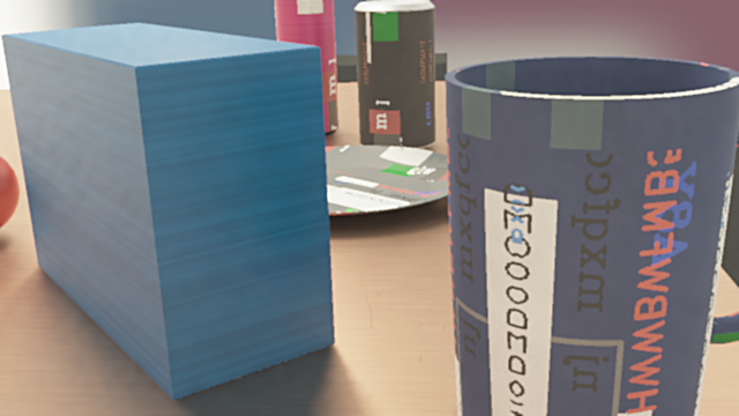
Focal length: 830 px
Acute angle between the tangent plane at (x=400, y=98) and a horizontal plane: 90 deg
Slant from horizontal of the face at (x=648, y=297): 88 deg
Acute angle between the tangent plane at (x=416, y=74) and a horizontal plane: 90 deg
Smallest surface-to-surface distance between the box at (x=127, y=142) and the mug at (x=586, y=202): 62 mm
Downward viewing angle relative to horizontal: 17 deg
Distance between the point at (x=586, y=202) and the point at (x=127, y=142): 166 mm
